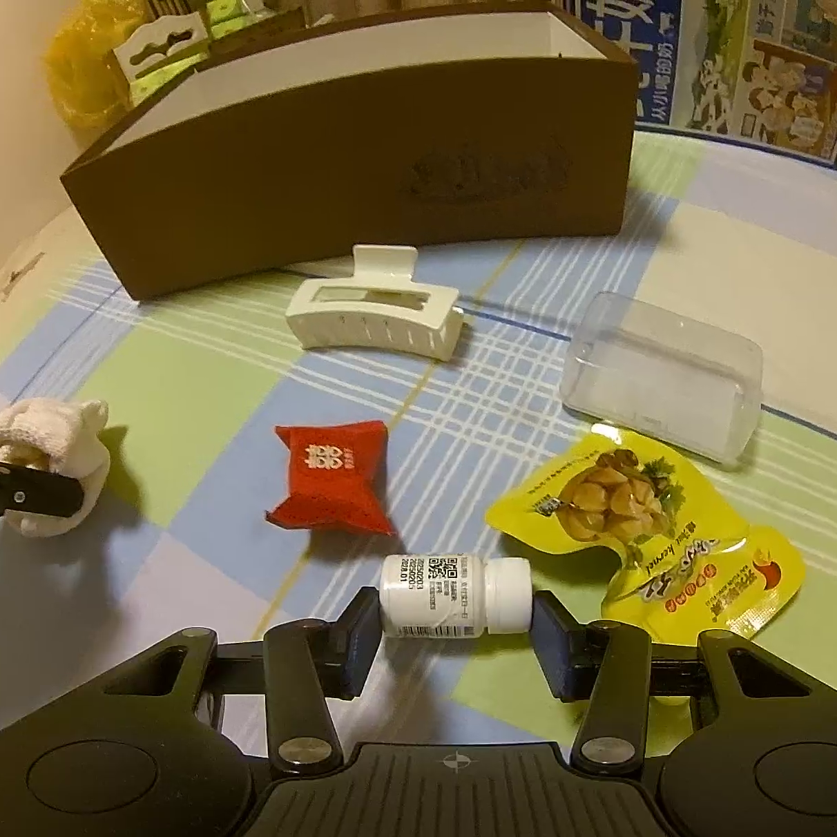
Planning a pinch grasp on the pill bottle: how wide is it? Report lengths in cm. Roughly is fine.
2

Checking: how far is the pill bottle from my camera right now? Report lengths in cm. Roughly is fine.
14

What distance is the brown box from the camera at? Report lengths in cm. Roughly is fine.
22

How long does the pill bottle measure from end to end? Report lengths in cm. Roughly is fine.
4

